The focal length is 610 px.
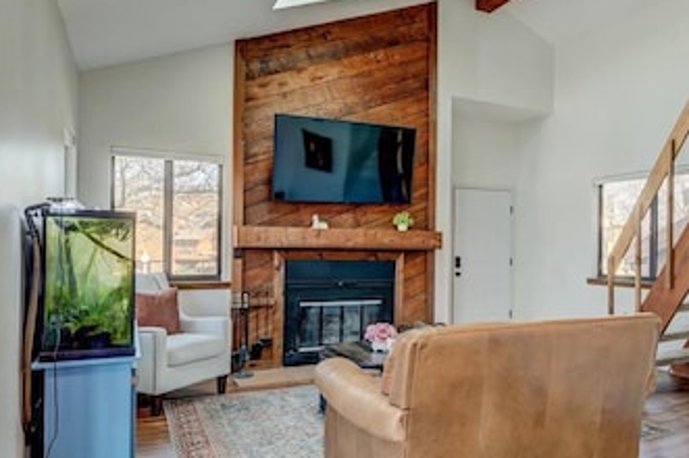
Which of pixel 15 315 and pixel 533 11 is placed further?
pixel 533 11

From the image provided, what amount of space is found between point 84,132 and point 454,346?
14.1 feet

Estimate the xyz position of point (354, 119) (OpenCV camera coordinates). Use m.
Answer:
(0.15, -1.11, 6.35)

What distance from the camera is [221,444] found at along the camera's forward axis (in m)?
3.76

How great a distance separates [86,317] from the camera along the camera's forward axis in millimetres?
2574

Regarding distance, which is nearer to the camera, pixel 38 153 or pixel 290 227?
pixel 38 153

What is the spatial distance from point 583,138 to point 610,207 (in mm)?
855

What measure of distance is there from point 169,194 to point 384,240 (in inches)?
79.3

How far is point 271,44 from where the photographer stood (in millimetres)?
6058

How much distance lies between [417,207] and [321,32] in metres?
2.01

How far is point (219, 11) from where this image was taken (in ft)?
16.0

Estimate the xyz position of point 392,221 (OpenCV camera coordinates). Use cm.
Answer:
(54, -7, 648)

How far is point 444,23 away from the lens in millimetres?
6581

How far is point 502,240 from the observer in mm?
7443

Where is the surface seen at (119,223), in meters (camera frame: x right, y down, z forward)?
(-0.87, -0.02, 2.60)

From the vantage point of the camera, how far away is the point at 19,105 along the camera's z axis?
8.41 ft

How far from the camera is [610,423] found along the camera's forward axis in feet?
8.94

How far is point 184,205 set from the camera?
5.83 metres

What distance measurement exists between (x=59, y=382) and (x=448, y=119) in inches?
194

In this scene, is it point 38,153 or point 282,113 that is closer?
point 38,153

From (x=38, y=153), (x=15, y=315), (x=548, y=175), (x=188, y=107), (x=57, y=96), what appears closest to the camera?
(x=15, y=315)

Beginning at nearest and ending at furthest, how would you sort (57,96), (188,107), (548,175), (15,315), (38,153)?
1. (15,315)
2. (38,153)
3. (57,96)
4. (188,107)
5. (548,175)

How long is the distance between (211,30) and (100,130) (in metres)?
1.26
